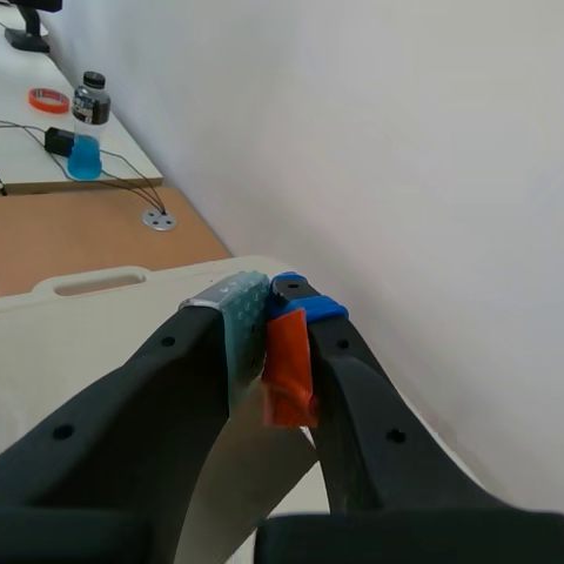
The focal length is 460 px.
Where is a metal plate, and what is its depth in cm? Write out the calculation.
Location: (159, 222)
Endpoints: (142, 215), (175, 226)
Size in the image = sqrt((175 - 142)^2 + (226 - 215)^2) = 35 px
Physical size ≈ 7.4 cm
Distance from the camera = focal length * physical size / size in the image = 460 * 7.4 / 35 = 97.3 cm
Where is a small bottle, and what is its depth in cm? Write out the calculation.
Location: (91, 105)
Endpoints: (86, 180), (93, 72)
Size in the image = sqrt((93 - 86)^2 + (180 - 72)^2) = 108 px
Physical size ≈ 22.6 cm
Distance from the camera = focal length * physical size / size in the image = 460 * 22.6 / 108 = 96.3 cm
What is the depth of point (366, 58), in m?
0.68
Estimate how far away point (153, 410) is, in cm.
7.7
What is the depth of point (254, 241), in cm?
95.0
